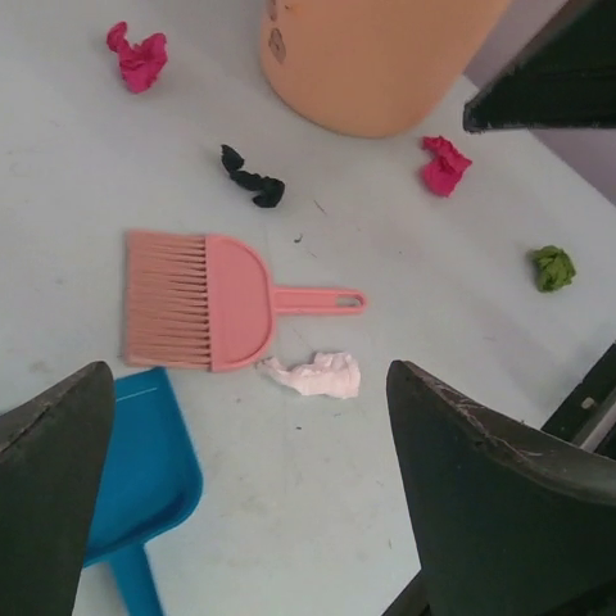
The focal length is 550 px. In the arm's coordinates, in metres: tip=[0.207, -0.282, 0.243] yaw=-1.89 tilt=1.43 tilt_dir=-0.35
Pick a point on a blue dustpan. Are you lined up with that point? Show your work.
Blue dustpan: at (149, 484)
Where the gripper would land if it went straight down: (167, 524)
Offset right in the image ≈ -0.013 m
Offset up in the image ≈ 0.026 m
Image right, in the arm's axes = (cos(yaw), sin(yaw)) = (cos(-1.89), sin(-1.89)) = (-0.314, -0.949)
Image up, in the arm's axes = (-sin(yaw), cos(yaw)) = (0.949, -0.314)
Move = offset right × image right + offset up × image up = -0.013 × (-0.314, -0.949) + 0.026 × (0.949, -0.314) = (0.029, 0.004) m
New position = tip + move = (0.207, -0.282) + (0.029, 0.004) = (0.236, -0.278) m
Length of the move = √(0.029² + 0.004²) = 0.029 m
Lined up (within 0.02 m)? 0.029 ≥ 0.02, so no
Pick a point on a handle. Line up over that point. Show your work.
Handle: at (331, 302)
Where the gripper would land if it went straight down: (167, 524)
Offset right in the image ≈ 0.122 m
Offset up in the image ≈ 0.182 m
Image right, in the arm's axes = (cos(yaw), sin(yaw)) = (cos(-1.89), sin(-1.89)) = (-0.314, -0.949)
Image up, in the arm's axes = (-sin(yaw), cos(yaw)) = (0.949, -0.314)
Move = offset right × image right + offset up × image up = 0.122 × (-0.314, -0.949) + 0.182 × (0.949, -0.314) = (0.134, -0.173) m
New position = tip + move = (0.207, -0.282) + (0.134, -0.173) = (0.341, -0.455) m
Length of the move = √(0.134² + (-0.173)²) = 0.219 m
Lined up to begin with (within 0.02 m)? 0.219 ≥ 0.02, so no
